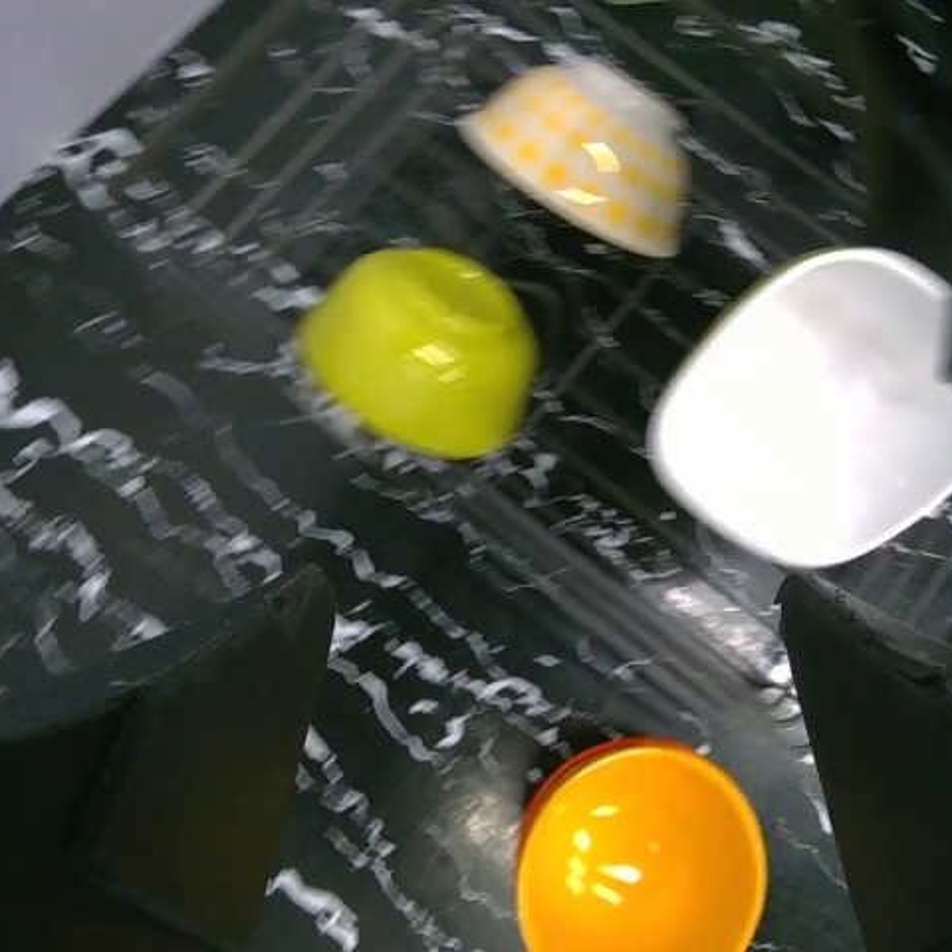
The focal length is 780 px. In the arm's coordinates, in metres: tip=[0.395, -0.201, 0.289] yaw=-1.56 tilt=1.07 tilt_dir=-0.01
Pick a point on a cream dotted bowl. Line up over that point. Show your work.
Cream dotted bowl: at (576, 133)
Going straight down, the gripper lands at: (543, 621)
Error right in the image ≈ 0.010 m
Error up in the image ≈ 0.208 m
Image right, in the arm's axes = (cos(yaw), sin(yaw)) = (cos(-1.56), sin(-1.56)) = (0.011, -1.000)
Image up, in the arm's axes = (-sin(yaw), cos(yaw)) = (1.000, 0.011)
Move = error right × image right + error up × image up = 0.010 × (0.011, -1.000) + 0.208 × (1.000, 0.011) = (0.208, -0.008) m
New position = tip + move = (0.395, -0.201) + (0.208, -0.008) = (0.603, -0.209) m
Distance to move = √(0.208² + (-0.008)²) = 0.208 m
Lined up already (within 0.02 m)? 0.208 ≥ 0.02, so no
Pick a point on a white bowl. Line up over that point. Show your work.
White bowl: at (810, 431)
Going straight down, the gripper lands at: (543, 621)
Error right in the image ≈ 0.090 m
Error up in the image ≈ 0.062 m
Image right, in the arm's axes = (cos(yaw), sin(yaw)) = (cos(-1.56), sin(-1.56)) = (0.011, -1.000)
Image up, in the arm's axes = (-sin(yaw), cos(yaw)) = (1.000, 0.011)
Move = error right × image right + error up × image up = 0.090 × (0.011, -1.000) + 0.062 × (1.000, 0.011) = (0.063, -0.089) m
New position = tip + move = (0.395, -0.201) + (0.063, -0.089) = (0.458, -0.290) m
Distance to move = √(0.063² + (-0.089)²) = 0.109 m
Lined up already (within 0.02 m)? 0.109 ≥ 0.02, so no
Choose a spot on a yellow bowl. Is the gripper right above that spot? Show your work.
Yellow bowl: at (417, 338)
Going straight down, the gripper lands at: (543, 621)
Error right in the image ≈ -0.057 m
Error up in the image ≈ 0.115 m
Image right, in the arm's axes = (cos(yaw), sin(yaw)) = (cos(-1.56), sin(-1.56)) = (0.011, -1.000)
Image up, in the arm's axes = (-sin(yaw), cos(yaw)) = (1.000, 0.011)
Move = error right × image right + error up × image up = -0.057 × (0.011, -1.000) + 0.115 × (1.000, 0.011) = (0.114, 0.058) m
New position = tip + move = (0.395, -0.201) + (0.114, 0.058) = (0.509, -0.143) m
Distance to move = √(0.114² + 0.058²) = 0.128 m
Lined up (within 0.02 m)? 0.128 ≥ 0.02, so no
